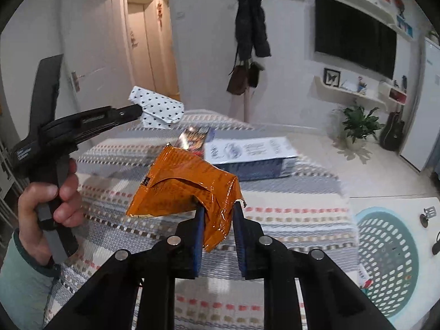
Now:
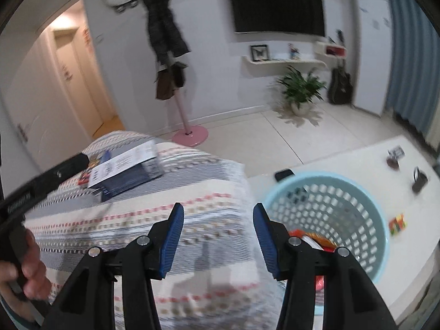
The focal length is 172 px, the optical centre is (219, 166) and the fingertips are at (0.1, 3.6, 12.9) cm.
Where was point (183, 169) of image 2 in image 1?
[308, 176]
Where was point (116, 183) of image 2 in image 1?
[240, 169]
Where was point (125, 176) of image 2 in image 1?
[256, 166]
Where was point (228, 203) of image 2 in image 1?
[349, 219]
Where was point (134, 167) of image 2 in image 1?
[271, 160]
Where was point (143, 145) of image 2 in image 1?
[277, 140]
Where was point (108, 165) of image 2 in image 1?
[231, 146]
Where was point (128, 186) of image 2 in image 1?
[251, 177]
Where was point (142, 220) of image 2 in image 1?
[272, 218]
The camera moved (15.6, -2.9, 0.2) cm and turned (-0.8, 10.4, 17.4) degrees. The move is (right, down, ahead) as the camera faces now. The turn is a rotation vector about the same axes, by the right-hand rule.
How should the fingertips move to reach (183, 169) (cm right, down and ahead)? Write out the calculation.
Match in image 1: (308, 176)
Lens distortion: too large to triangulate
Estimated depth ~ 27.2 cm
Right of the camera ~ -5.9 cm
Down from the camera ~ 0.4 cm
From the fingertips = (right, down, depth) - fingertips = (-5.9, 0.4, 27.2) - (0.1, 3.6, 12.9) = (-6.0, -3.2, 14.3) cm
Would closing now pinch that exact spot? no
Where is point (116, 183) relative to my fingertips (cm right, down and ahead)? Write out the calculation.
Match in image 1: (240, 169)
Lens distortion: too large to triangulate
Estimated depth ~ 23.2 cm
Right of the camera ~ -16.1 cm
Down from the camera ~ 2.6 cm
From the fingertips = (right, down, depth) - fingertips = (-16.1, 2.6, 23.2) - (0.1, 3.6, 12.9) = (-16.2, -1.0, 10.3) cm
Would closing now pinch that exact spot? no
